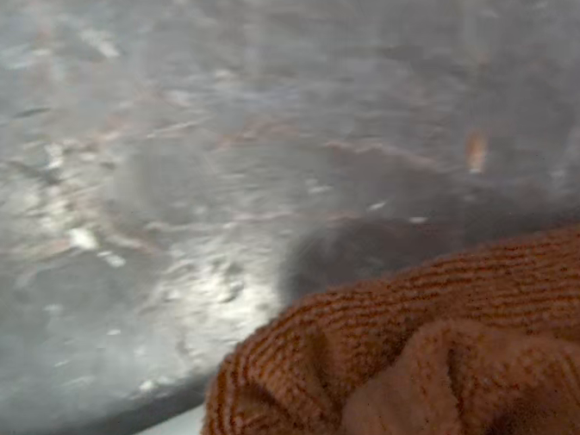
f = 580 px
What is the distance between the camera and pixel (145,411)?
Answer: 126 millimeters
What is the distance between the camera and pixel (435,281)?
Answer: 94 millimeters
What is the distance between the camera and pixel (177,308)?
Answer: 118 millimeters
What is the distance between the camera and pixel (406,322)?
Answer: 92 millimeters
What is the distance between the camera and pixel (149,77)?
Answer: 106 millimeters
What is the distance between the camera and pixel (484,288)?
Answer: 92 millimeters
